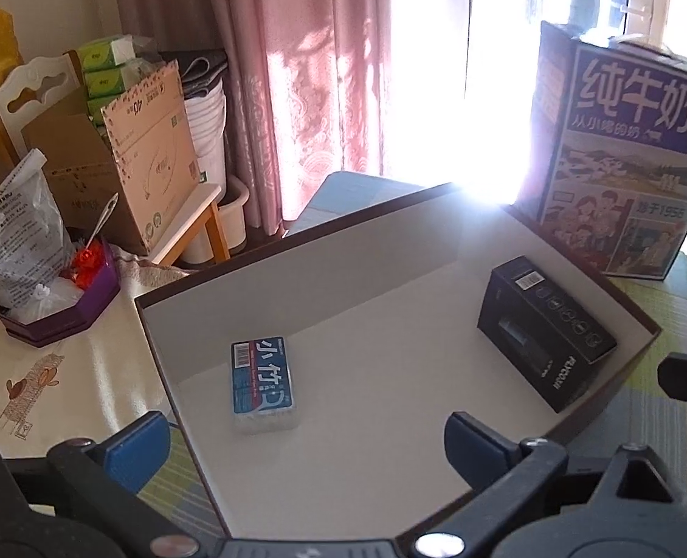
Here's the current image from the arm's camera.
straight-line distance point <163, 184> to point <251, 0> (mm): 677
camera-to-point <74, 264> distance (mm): 888
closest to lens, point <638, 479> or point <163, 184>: point <638, 479>
